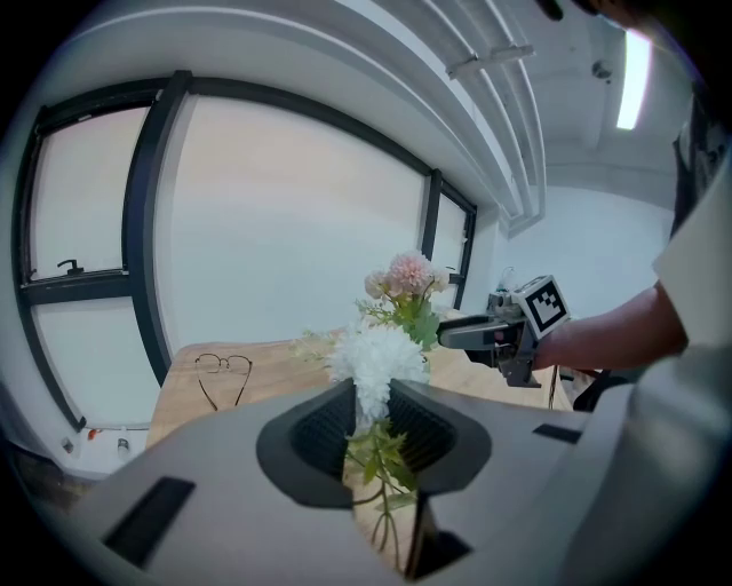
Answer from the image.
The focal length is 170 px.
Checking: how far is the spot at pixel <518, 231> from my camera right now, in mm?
2000
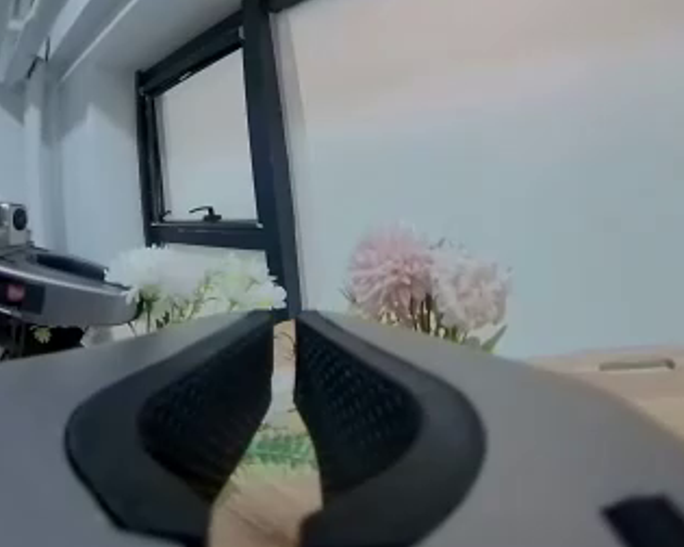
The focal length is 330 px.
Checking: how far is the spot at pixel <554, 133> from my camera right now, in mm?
713
